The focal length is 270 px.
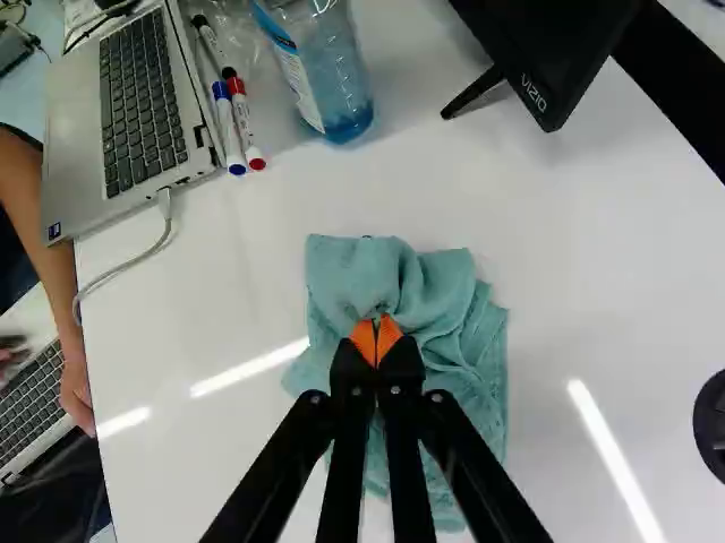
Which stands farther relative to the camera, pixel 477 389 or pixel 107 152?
pixel 107 152

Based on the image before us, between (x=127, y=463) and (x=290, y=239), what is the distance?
244mm

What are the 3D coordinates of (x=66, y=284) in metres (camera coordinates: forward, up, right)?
(0.290, -0.003, -0.340)

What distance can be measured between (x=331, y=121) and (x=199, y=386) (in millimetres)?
262

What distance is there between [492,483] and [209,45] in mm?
483

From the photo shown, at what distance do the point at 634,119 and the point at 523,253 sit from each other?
0.537ft

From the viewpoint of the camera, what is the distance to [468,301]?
0.197 metres

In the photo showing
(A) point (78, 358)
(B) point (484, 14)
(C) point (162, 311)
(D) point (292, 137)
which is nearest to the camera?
(B) point (484, 14)

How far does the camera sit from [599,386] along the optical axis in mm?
193

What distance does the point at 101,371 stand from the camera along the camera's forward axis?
0.253 m

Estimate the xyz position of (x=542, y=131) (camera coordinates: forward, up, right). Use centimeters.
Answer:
(24.5, 13.7, 15.4)

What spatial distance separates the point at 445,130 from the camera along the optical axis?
260 millimetres

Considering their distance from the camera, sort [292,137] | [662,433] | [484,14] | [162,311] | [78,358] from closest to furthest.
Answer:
[662,433]
[484,14]
[162,311]
[292,137]
[78,358]

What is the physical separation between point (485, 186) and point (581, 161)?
0.084 meters

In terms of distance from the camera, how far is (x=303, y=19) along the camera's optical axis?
168 mm

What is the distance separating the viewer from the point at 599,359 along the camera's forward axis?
0.197m

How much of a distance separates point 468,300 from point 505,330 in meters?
0.039

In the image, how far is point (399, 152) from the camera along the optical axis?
0.858 ft

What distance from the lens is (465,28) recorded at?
0.933 ft

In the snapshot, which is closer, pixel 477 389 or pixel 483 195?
pixel 477 389

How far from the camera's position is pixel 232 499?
0.085m

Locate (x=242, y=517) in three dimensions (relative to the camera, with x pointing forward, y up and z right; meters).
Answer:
(0.080, -0.071, -0.039)

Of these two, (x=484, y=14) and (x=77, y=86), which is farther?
(x=77, y=86)
